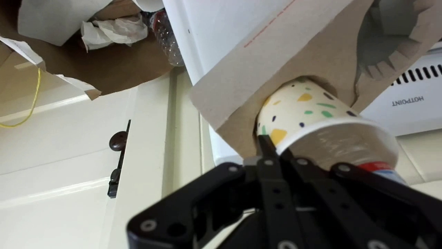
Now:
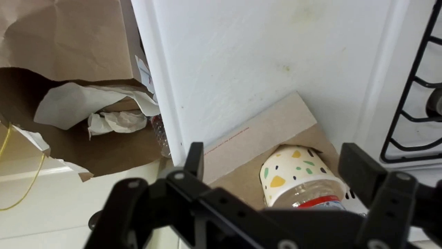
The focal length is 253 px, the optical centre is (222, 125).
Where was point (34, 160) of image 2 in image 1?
[44, 94]
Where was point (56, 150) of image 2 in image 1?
[54, 67]
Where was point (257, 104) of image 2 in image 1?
out of view
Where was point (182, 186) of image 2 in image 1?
on the gripper
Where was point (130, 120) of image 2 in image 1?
[128, 28]
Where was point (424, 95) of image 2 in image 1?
out of view
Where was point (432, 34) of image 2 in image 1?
out of view
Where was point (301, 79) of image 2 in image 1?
out of view
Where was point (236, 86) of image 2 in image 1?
out of view
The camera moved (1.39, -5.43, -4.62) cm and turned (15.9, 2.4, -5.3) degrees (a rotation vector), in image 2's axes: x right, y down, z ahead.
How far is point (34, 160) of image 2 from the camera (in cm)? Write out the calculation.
Same point in image 1: (44, 94)
Lens distortion: small
Without the rotation = (44, 94) rotated by (-15.9, -2.4, 5.3) degrees = (29, 147)
Shift in y = 147 - 160 = -13 px
Pixels from centre = 147 - 125 = 22 px
Depth = (focal length * move down - pixels from centre * move ahead) / shift = (253 * (-5.43) - 22 * (-4.62)) / (-13) = (-1373.79 - (-101.64)) / (-13) = -1272.15 / (-13) = 97.9 cm
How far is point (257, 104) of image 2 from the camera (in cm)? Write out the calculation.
Same point in image 1: out of view, so can't triangulate
Depth: about 32.4 cm
